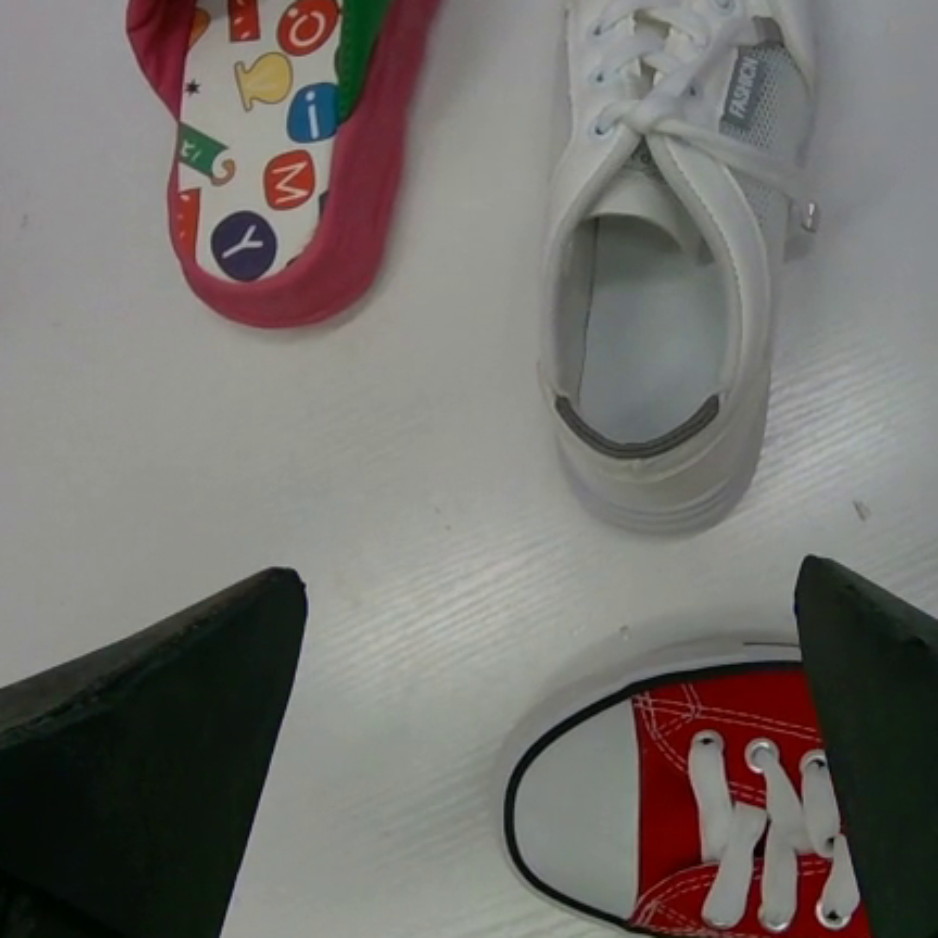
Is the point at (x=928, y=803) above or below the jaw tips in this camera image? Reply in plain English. In the camera image, the point at (x=928, y=803) is below the jaw tips.
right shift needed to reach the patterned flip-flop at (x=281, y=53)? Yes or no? no
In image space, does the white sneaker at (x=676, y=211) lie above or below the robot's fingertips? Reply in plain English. The white sneaker at (x=676, y=211) appears above the robot's fingertips in the photo.
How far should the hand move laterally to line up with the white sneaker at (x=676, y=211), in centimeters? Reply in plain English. The left-right offset of the white sneaker at (x=676, y=211) with respect to the end effector is 3.5 centimeters to the right.
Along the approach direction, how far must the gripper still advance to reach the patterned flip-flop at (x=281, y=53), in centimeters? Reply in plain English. Counting only the direction the gripper points, the patterned flip-flop at (x=281, y=53) is ahead of the jaw tips by 23.6 centimeters.
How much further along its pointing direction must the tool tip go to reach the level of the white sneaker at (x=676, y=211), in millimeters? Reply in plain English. Projected onto the approach axis, the distance from the fingertips to the white sneaker at (x=676, y=211) comes to 140 millimeters.
